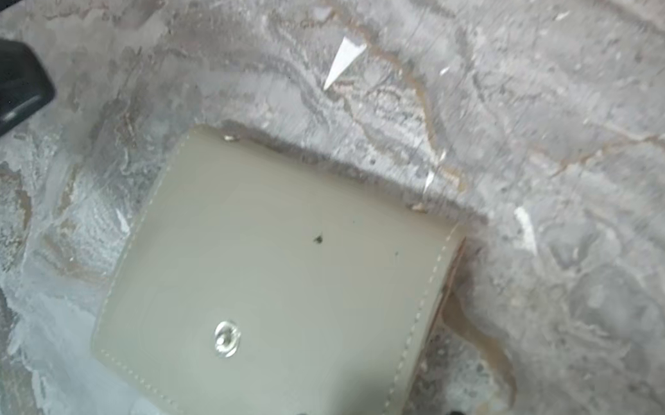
farther one between the spot at pixel x=76, y=381 and the spot at pixel x=489, y=81 ... the spot at pixel x=76, y=381
camera range to the spot at pixel x=215, y=70 ... 7.1 inches
the spot at pixel x=131, y=92 to the spot at pixel x=215, y=70 straight line ... 1.8 inches
the spot at pixel x=489, y=81 → the spot at pixel x=528, y=120 length ... 0.7 inches
the spot at pixel x=76, y=381 ↔ the spot at pixel x=83, y=84 distance ... 4.9 inches
camera range to the spot at pixel x=528, y=120 ... 4.8 inches
the spot at pixel x=212, y=41 depth from viewpoint ... 7.2 inches
the spot at pixel x=83, y=84 z-depth ... 8.5 inches
